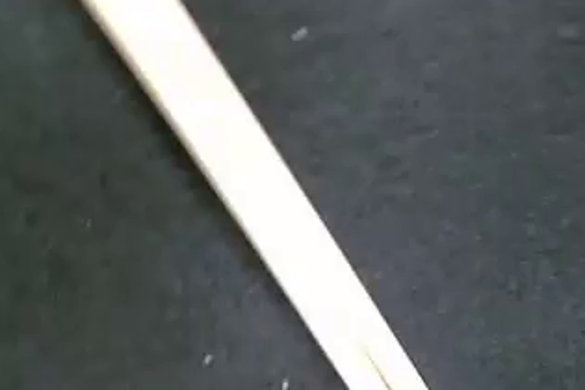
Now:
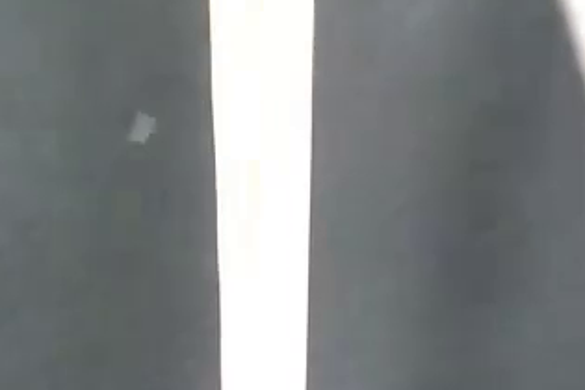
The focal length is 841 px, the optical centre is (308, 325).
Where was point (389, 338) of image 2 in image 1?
[460, 317]
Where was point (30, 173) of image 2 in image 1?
[32, 27]
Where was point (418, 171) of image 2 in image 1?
[520, 110]
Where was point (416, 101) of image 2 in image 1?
[529, 23]
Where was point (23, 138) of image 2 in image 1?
out of view
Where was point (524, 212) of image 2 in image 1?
out of view
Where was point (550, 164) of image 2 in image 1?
out of view
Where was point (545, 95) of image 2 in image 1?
out of view
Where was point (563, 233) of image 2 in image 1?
out of view
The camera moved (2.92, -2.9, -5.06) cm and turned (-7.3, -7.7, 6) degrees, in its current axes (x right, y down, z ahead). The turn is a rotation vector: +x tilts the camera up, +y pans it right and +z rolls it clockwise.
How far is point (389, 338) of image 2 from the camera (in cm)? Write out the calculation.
In image 1: (460, 317)
Lens distortion: small
Corrected for the turn = (460, 317) rotated by (7.3, 7.7, -6) degrees = (575, 184)
Shift in x = 575 - 389 = 186 px
Pixels from centre = 575 - 308 = 267 px
Depth = (focal length * move right - pixels from centre * move ahead) / shift = (841 * 2.92 - 267 * (-5.06)) / 186 = (2455.72 - (-1351.02)) / 186 = 3806.74 / 186 = 20.5 cm
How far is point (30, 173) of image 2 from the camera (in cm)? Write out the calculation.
In image 1: (32, 27)
Lens distortion: small
Corrected for the turn = (32, 27) rotated by (7.3, 7.7, -6) degrees = (106, -60)
Shift in y = -60 - 173 = -233 px
Pixels from centre = -60 - 325 = -385 px
Depth = (focal length * move down - pixels from centre * move ahead) / shift = (841 * (-2.9) - (-385) * (-5.06)) / (-233) = (-2438.9 - 1948.1) / (-233) = -4387 / (-233) = 18.8 cm
